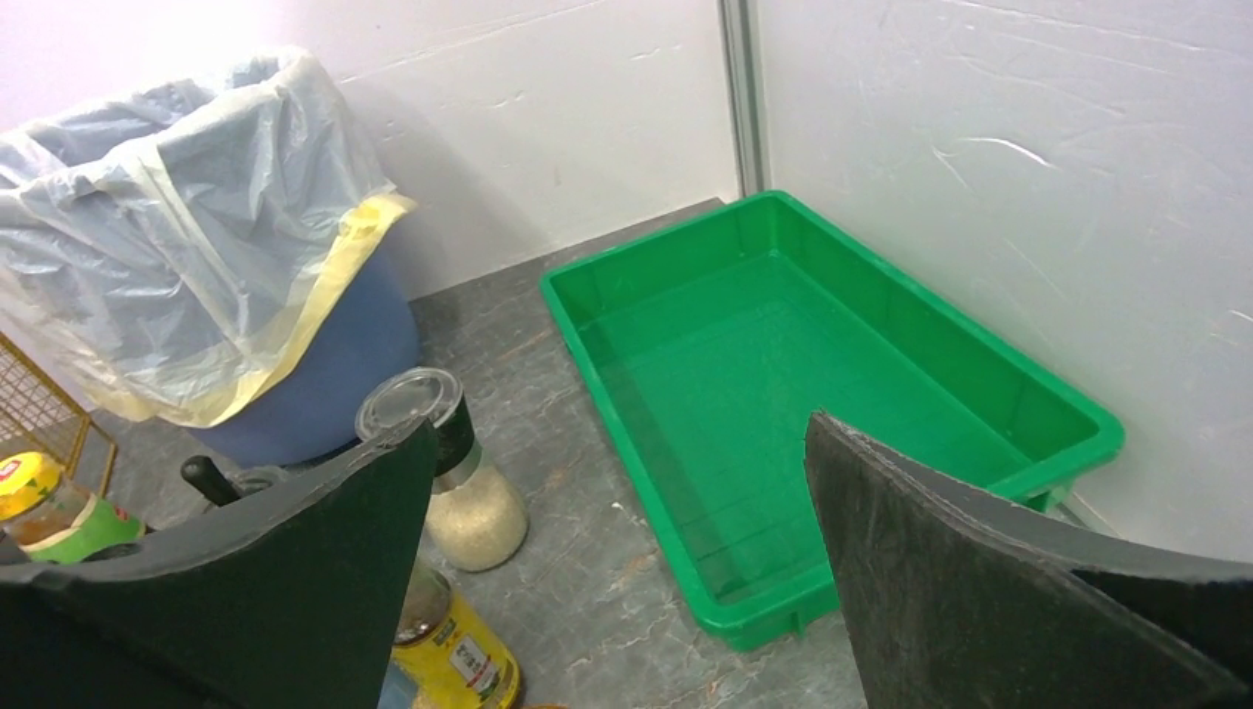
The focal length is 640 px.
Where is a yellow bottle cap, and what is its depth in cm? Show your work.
Pixel: (28, 471)
Opposite edges: (31, 452), (31, 507)
Size in pixels = 507 - 452 = 55 px
True size ≈ 2.6 cm
Distance = focal length * true size / size in pixels = 640 * 2.6 / 55 = 30.3 cm
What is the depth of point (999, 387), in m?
0.40
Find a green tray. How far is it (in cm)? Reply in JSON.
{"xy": [742, 324], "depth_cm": 55.6}
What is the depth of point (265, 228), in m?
0.40
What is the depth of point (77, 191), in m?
0.34
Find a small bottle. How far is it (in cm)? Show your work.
Pixel: (476, 513)
Opposite edges: (388, 380), (512, 554)
Size in pixels = sqrt((512 - 388)^2 + (554 - 380)^2) = 214 px
True size ≈ 13.9 cm
Distance = focal length * true size / size in pixels = 640 * 13.9 / 214 = 41.6 cm
